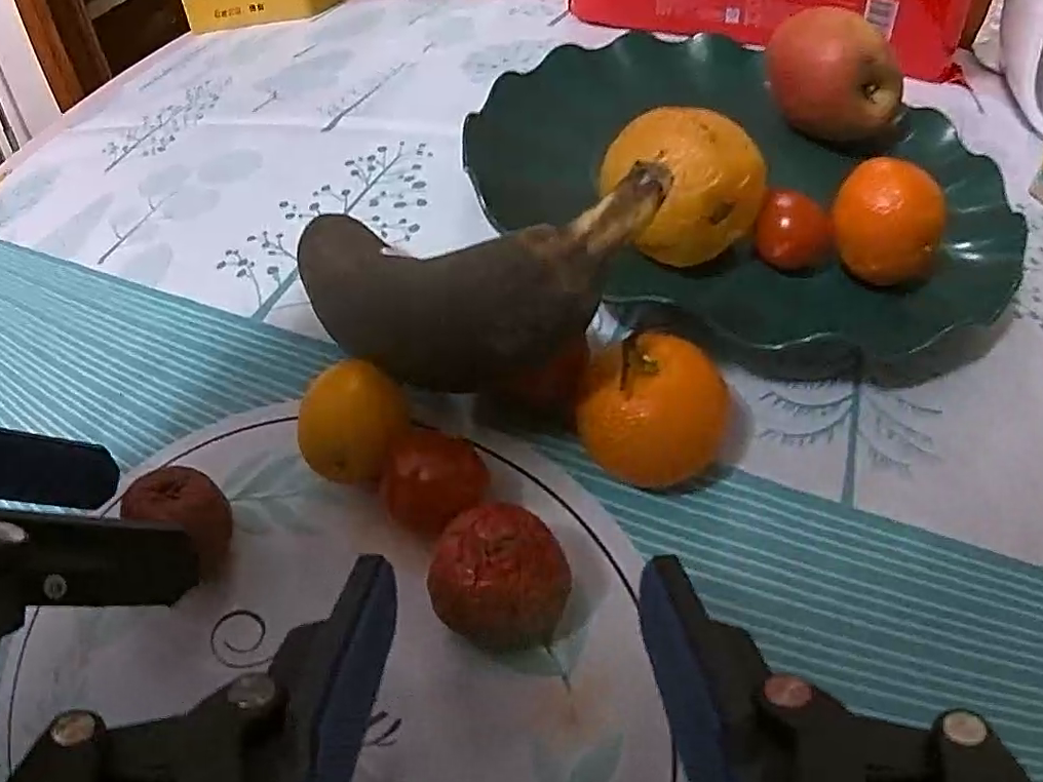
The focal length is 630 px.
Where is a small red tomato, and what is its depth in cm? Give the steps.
Pixel: (435, 481)
Opposite edges: (385, 509), (472, 446)
Apparent span = sqrt((472 - 385)^2 + (509 - 446)^2) = 107 px
Physical span: about 2.7 cm
Distance = focal length * physical span / apparent span = 630 * 2.7 / 107 = 15.9 cm
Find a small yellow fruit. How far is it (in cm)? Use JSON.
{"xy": [351, 420], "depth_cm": 15.5}
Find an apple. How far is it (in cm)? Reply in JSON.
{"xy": [834, 76], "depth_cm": 22.7}
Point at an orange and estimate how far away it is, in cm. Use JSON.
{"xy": [654, 409], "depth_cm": 14.7}
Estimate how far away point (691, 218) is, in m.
0.18
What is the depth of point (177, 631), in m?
0.15
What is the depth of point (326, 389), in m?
0.16
